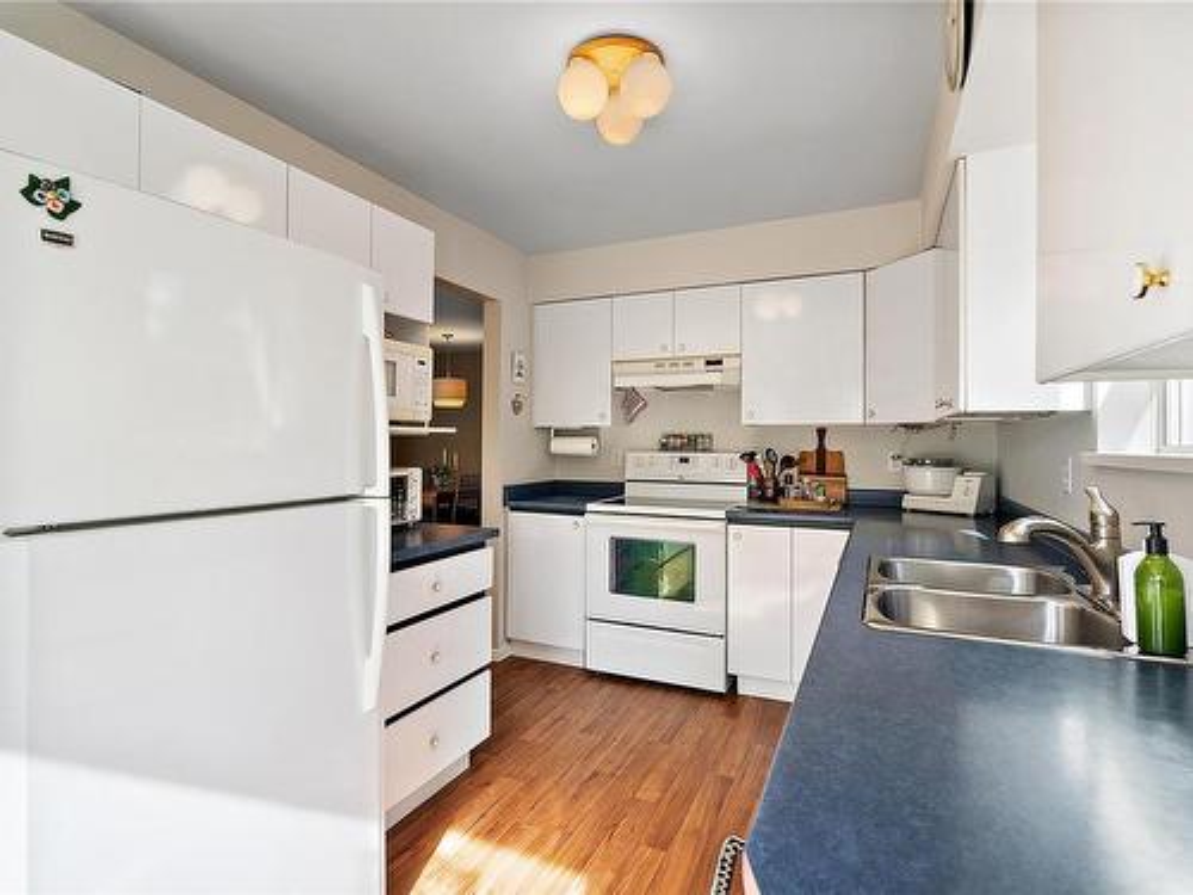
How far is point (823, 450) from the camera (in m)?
3.303
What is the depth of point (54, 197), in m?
0.874
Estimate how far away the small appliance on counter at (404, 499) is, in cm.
231.2
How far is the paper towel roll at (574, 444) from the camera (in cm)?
375.6
